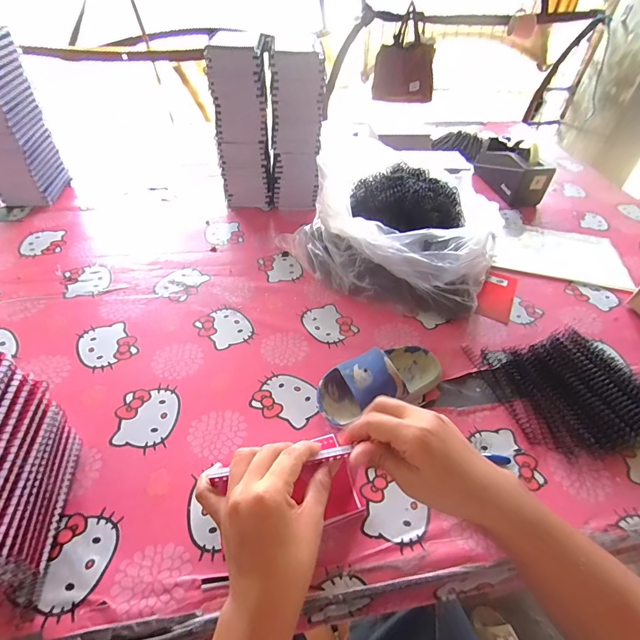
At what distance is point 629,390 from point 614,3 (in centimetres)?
242.1

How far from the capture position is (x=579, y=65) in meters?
1.960

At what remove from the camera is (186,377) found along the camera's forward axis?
50.0cm

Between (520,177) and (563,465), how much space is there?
2.186 ft

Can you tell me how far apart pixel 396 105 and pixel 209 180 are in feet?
4.068

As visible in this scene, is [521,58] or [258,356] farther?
[521,58]

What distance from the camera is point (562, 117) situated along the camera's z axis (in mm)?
2125

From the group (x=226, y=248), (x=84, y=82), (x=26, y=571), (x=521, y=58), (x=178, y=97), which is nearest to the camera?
(x=26, y=571)

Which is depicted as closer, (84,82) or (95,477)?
(95,477)

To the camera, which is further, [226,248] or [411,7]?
[411,7]

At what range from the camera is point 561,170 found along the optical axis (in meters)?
1.074

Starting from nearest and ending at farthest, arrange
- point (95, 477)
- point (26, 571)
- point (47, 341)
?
point (26, 571) → point (95, 477) → point (47, 341)

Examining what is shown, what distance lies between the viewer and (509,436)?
464 millimetres

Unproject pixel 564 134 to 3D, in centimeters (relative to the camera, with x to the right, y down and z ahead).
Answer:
(137.9, -104.9, 212.1)

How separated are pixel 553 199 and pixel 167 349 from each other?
0.958 metres

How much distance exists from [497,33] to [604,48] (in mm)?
568

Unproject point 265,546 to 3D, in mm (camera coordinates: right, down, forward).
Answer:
(-36, 149, 247)

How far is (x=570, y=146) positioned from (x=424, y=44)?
1.138 metres

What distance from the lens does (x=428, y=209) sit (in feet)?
1.963

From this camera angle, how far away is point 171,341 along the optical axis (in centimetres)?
54.4

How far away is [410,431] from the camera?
11.35 inches

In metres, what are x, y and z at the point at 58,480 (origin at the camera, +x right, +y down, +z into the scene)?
(-0.259, 0.159, 0.372)

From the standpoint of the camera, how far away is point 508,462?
434 millimetres
